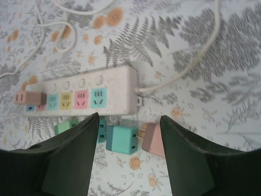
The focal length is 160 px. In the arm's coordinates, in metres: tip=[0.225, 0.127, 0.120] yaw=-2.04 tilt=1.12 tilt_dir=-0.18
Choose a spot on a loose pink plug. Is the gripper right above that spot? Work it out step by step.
Loose pink plug: at (153, 140)
Spot straight below the gripper: (167, 120)
Error right in the image ~ -0.011 m
Error up in the image ~ -0.027 m
Image right, in the arm's axes = (cos(yaw), sin(yaw)) = (cos(-2.04), sin(-2.04)) = (-0.452, -0.892)
Image up, in the arm's axes = (-sin(yaw), cos(yaw)) = (0.892, -0.452)
Move = error right * image right + error up * image up = -0.011 * (-0.452, -0.892) + (-0.027) * (0.892, -0.452) = (-0.019, 0.022) m
Target = tip + move = (0.225, 0.127) + (-0.019, 0.022) = (0.206, 0.149) m
Distance to move = sqrt((-0.019)**2 + 0.022**2) = 0.029 m
Lined up (within 0.02 m)? 0.029 >= 0.02, so no
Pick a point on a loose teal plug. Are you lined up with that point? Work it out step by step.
Loose teal plug: at (121, 139)
Spot straight below the gripper: (167, 120)
Error right in the image ~ -0.063 m
Error up in the image ~ -0.029 m
Image right, in the arm's axes = (cos(yaw), sin(yaw)) = (cos(-2.04), sin(-2.04)) = (-0.452, -0.892)
Image up, in the arm's axes = (-sin(yaw), cos(yaw)) = (0.892, -0.452)
Move = error right * image right + error up * image up = -0.063 * (-0.452, -0.892) + (-0.029) * (0.892, -0.452) = (0.003, 0.069) m
Target = tip + move = (0.225, 0.127) + (0.003, 0.069) = (0.228, 0.196) m
Distance to move = sqrt(0.003**2 + 0.069**2) = 0.069 m
Lined up (within 0.02 m)? 0.069 >= 0.02, so no
